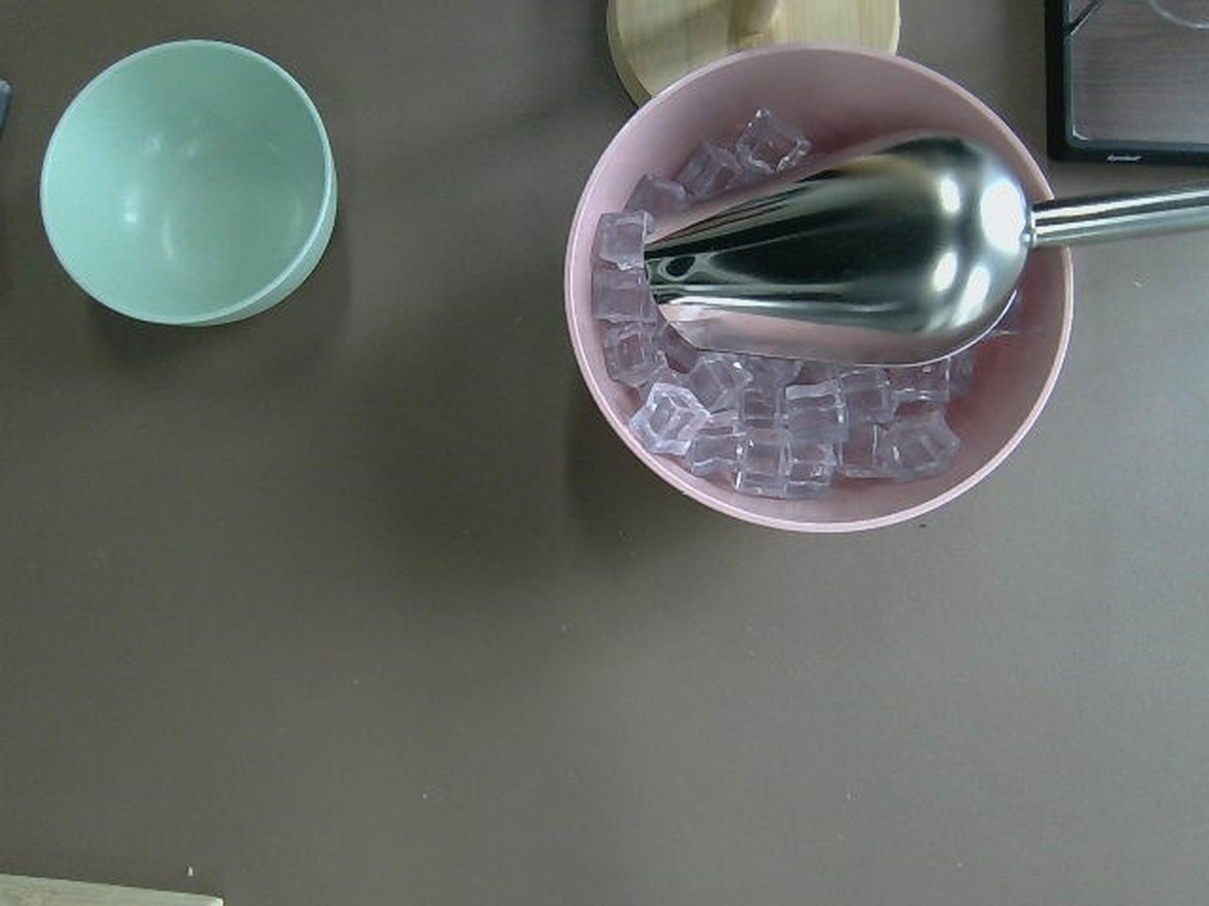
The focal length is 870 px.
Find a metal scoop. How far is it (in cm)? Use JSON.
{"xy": [879, 259], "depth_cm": 32.9}
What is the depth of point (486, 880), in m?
0.411
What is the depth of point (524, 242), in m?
0.447
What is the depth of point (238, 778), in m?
0.420
